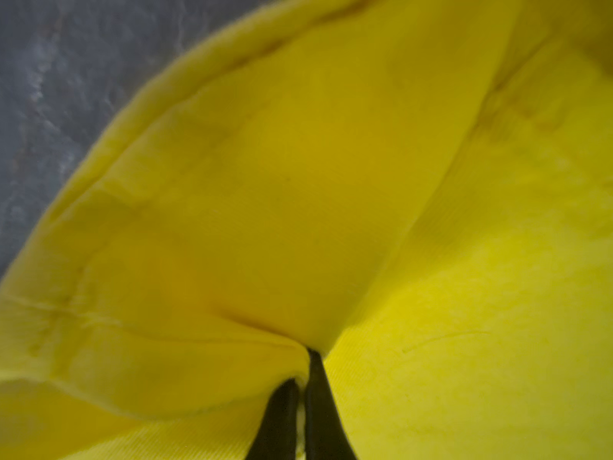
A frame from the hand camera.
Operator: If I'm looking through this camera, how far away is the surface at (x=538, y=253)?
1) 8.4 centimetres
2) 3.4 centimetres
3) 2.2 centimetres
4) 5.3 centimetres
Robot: 1)
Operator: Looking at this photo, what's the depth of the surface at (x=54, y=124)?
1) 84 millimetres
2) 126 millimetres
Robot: 1)
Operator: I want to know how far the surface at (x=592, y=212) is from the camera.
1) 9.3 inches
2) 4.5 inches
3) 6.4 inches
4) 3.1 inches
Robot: 4)
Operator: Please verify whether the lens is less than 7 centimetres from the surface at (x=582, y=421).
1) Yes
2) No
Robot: 2)
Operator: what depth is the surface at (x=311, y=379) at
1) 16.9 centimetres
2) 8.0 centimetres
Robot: 2)
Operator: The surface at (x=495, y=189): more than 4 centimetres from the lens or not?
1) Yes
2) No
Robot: 1)
